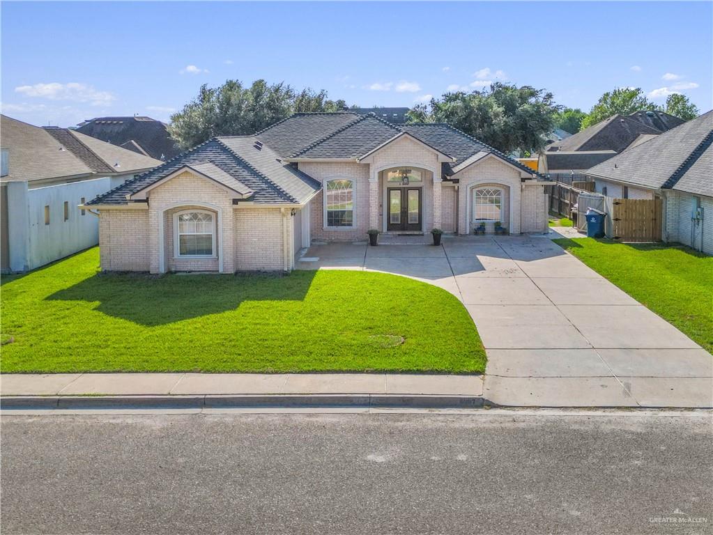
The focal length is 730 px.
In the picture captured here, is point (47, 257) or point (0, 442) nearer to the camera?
point (0, 442)

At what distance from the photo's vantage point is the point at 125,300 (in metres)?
18.3

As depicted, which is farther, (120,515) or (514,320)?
(514,320)

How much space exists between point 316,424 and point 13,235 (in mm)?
15736

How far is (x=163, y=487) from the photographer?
8.60 m

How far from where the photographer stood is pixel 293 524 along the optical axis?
776 centimetres

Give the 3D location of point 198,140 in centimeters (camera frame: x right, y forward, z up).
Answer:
(-1099, 5044, 883)

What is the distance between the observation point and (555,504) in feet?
26.7

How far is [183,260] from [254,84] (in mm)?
32443

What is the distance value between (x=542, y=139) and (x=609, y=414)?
122ft

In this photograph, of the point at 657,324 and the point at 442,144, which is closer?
the point at 657,324

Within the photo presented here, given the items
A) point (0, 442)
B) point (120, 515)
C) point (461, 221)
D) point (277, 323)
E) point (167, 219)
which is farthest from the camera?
point (461, 221)

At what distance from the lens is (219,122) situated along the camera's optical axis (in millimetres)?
50094

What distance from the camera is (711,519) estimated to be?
25.6 feet

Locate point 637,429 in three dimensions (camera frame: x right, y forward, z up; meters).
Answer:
(4.05, 10.48, -2.34)

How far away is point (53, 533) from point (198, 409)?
399 cm

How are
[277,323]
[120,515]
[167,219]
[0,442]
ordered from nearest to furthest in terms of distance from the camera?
[120,515] → [0,442] → [277,323] → [167,219]

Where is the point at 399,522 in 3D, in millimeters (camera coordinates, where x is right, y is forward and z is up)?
(462, 7773, -2734)

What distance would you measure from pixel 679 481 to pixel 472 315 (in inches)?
337

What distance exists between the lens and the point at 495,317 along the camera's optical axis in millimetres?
16922

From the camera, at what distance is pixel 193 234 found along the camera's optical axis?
22031 millimetres

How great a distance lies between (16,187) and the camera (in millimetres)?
22141

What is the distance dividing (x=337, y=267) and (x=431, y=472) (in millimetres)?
14527
